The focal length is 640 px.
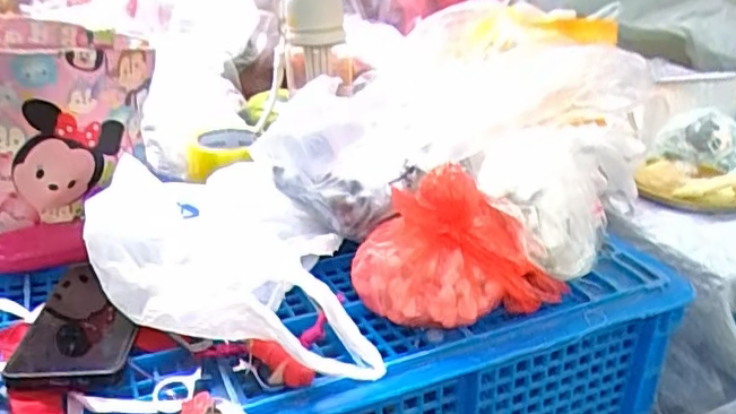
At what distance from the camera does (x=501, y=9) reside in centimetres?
67.6

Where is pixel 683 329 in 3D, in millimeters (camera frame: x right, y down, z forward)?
(316, 123, 638)

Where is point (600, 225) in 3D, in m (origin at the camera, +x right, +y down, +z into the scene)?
(0.223, 0.018, 0.610)

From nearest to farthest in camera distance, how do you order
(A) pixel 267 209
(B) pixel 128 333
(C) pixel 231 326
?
(C) pixel 231 326 < (A) pixel 267 209 < (B) pixel 128 333

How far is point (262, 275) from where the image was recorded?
1.534ft

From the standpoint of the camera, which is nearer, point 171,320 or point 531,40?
point 171,320

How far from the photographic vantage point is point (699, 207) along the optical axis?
2.253 feet

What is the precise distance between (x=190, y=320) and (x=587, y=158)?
364 millimetres

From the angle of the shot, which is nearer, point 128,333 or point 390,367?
point 390,367

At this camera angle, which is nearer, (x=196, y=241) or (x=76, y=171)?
(x=196, y=241)

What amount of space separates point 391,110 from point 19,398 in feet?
1.144

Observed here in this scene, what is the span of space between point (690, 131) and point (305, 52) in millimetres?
493

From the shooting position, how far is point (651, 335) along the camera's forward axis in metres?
0.565

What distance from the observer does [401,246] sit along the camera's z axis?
20.04 inches

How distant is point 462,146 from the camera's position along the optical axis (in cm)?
57.5

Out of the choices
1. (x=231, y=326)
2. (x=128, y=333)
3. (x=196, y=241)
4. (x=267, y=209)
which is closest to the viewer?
(x=231, y=326)

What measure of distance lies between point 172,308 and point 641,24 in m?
1.283

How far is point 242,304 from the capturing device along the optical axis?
1.493 feet

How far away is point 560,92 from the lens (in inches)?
22.02

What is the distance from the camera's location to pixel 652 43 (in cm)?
139.6

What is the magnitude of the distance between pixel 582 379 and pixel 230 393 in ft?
1.024

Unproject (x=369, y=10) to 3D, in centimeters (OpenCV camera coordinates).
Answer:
(0.2, -36.1, 116.8)

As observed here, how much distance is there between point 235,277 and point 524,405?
0.267 m
